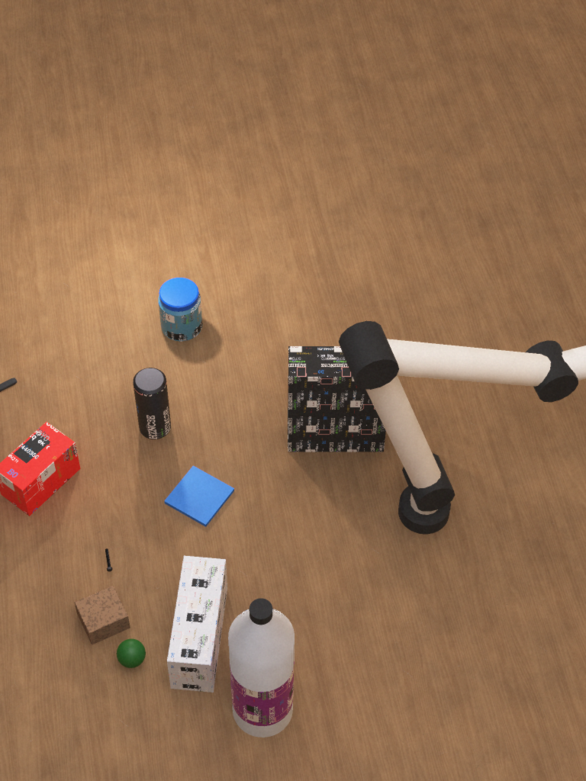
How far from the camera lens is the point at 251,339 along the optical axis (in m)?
2.48

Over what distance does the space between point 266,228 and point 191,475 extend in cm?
56.2

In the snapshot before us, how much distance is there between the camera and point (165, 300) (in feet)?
7.89

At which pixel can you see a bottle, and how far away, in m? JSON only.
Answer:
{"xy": [262, 669], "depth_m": 1.866}

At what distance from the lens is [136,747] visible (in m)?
2.04

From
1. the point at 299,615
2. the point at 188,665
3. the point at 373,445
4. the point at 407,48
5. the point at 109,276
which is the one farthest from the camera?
the point at 407,48

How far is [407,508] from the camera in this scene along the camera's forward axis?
223.8 centimetres

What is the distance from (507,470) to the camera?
2.32 meters

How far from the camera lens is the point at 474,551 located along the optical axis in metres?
2.23

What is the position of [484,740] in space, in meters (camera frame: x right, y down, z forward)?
(0.275, 0.504, 2.048)

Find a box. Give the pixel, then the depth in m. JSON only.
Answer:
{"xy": [38, 468], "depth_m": 2.225}

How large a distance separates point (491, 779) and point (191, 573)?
1.712 ft

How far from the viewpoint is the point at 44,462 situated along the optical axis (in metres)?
2.23

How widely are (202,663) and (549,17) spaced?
5.490 feet

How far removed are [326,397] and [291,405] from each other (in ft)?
0.19

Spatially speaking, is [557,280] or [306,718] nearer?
[306,718]

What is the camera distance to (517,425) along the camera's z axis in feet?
7.80

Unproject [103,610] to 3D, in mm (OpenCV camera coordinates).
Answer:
(-283, 328, 2121)
